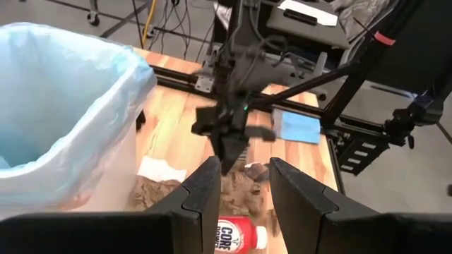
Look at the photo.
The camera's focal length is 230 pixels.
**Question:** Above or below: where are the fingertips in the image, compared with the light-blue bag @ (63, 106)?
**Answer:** below

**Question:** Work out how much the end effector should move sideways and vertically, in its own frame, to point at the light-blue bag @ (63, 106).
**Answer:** left by 10.8 in; down by 1.4 in

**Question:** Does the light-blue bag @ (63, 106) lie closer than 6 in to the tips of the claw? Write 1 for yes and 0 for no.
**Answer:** 0

